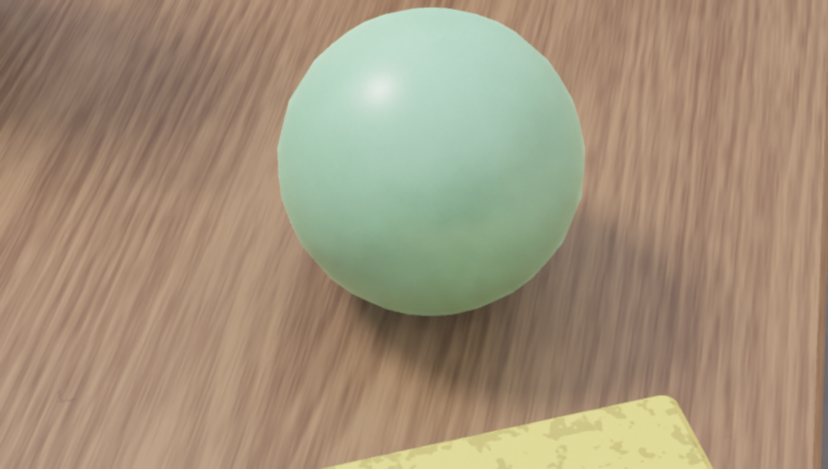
Q: distance camera the ball @ [431, 161]
A: 365 mm
Q: Roughly how far is the ball @ [431, 161] from the surface at [388, 308] in the actual scene?
A: 44 mm
Q: Range to the surface at [390, 136]?
A: 366 mm
Q: What's the straight distance from the surface at [532, 61] over to the surface at [674, 295]?
A: 69 mm
Q: Give an estimate of the distance between the surface at [434, 224] and the surface at [390, 136].
A: 20 mm
Q: If you stretched a string from the surface at [674, 97] straight to the surface at [364, 464], how long would it be?
A: 166 mm
Q: Between the surface at [364, 464] and the surface at [674, 97], which is at greater depth?
A: the surface at [674, 97]
Q: The surface at [388, 308] closer than 220 mm to the lens?
A: nope
